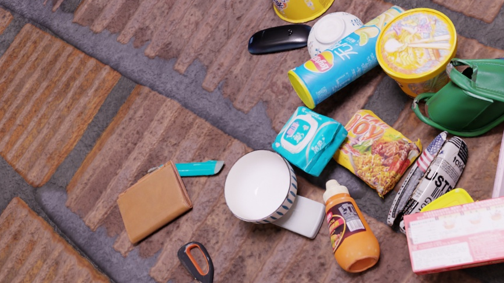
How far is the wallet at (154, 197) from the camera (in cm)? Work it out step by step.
Edges: (122, 221), (183, 183)
True span ≈ 13.1 cm
Span in pixels = √((183 − 122)² + (221 − 183)²) = 72 px
Focal length ≈ 530 px
Distance = focal length × true span ÷ span in pixels = 530 × 13.1 ÷ 72 = 96.4 cm
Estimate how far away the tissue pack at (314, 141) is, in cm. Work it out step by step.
Edges: (328, 116), (293, 164)
True span ≈ 9.5 cm
Span in pixels = √((328 − 293)² + (164 − 116)²) = 59 px
Distance = focal length × true span ÷ span in pixels = 530 × 9.5 ÷ 59 = 85.3 cm
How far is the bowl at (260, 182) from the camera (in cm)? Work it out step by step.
Edges: (260, 149), (260, 223)
True span ≈ 11.7 cm
Span in pixels = 223 − 149 = 74 px
Distance = focal length × true span ÷ span in pixels = 530 × 11.7 ÷ 74 = 83.8 cm
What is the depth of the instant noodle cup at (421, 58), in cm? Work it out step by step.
Edges: (413, 8), (413, 97)
True span ≈ 13.8 cm
Span in pixels = 97 − 8 = 89 px
Distance = focal length × true span ÷ span in pixels = 530 × 13.8 ÷ 89 = 82.2 cm
